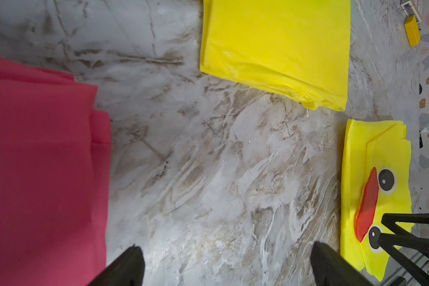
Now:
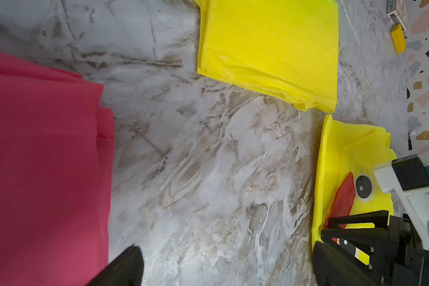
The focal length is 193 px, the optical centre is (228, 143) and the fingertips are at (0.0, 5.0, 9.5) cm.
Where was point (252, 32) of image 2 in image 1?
[259, 25]
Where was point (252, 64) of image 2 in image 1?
[259, 60]
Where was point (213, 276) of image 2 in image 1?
[216, 283]
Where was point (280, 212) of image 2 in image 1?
[286, 216]
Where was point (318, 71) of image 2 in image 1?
[328, 67]
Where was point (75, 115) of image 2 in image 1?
[66, 121]
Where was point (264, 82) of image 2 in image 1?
[271, 80]
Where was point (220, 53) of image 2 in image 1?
[225, 48]
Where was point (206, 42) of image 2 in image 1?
[209, 37]
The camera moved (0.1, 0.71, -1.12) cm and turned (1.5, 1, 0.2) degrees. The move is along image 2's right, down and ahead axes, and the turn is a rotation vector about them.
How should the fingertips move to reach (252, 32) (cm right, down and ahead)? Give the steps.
Same point in image 1: (259, 25)
Lens distortion: small
With the camera's turn undone = (259, 25) rotated by (-1.5, -1, -0.2) degrees = (255, 32)
Shift in x = 255 - 252 = 3 px, too small to triangulate
Depth: about 21.2 cm
Right of the camera: about 2.7 cm
Down from the camera: about -11.5 cm
From the fingertips = (right, down, depth) - fingertips = (2.7, -11.5, 21.2) - (0.0, 5.0, 9.5) = (2.7, -16.5, 11.7) cm
Between the fingers? no
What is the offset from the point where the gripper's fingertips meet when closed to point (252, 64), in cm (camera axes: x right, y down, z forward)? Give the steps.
Same point in image 1: (259, 60)
Lens distortion: small
With the camera's turn undone = (259, 60) rotated by (-1.5, -1, -0.2) degrees = (255, 66)
Shift in x = 255 - 252 = 3 px, too small to triangulate
Depth: about 21.1 cm
Right of the camera: about 2.7 cm
Down from the camera: about -8.1 cm
From the fingertips = (right, down, depth) - fingertips = (2.7, -8.1, 21.1) - (0.0, 5.0, 9.5) = (2.7, -13.1, 11.6) cm
Between the fingers? no
